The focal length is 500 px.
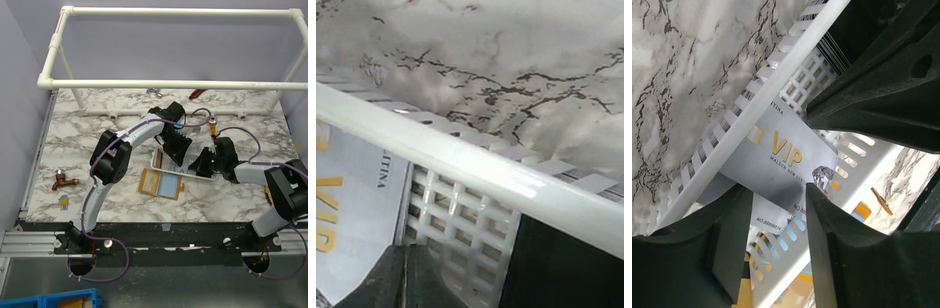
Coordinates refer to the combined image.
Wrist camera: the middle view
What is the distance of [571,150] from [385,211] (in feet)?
0.184

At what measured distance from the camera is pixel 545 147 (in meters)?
0.123

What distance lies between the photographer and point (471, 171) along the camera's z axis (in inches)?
3.46

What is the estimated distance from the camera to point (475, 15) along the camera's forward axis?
0.127 metres

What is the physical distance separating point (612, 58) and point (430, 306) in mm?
64

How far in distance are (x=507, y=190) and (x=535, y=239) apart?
0.034 m

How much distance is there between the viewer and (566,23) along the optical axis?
11.4cm

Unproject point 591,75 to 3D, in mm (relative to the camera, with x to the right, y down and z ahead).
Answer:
(27, -17, 113)

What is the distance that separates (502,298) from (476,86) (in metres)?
0.056

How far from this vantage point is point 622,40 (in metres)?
0.108

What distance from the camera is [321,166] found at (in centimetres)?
14.1

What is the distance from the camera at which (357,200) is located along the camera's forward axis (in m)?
0.142

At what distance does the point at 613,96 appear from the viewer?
11.1 centimetres

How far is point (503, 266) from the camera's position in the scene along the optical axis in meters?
0.132

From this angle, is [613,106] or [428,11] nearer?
[613,106]

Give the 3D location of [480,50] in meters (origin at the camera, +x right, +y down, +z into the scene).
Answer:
(0.002, -0.026, 0.128)

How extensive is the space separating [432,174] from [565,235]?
0.152ft

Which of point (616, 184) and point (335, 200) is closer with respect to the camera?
point (616, 184)

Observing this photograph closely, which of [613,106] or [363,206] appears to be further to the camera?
[363,206]

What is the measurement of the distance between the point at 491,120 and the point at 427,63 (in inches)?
1.00

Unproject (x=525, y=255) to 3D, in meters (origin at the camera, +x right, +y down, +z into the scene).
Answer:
(0.013, 0.025, 0.119)
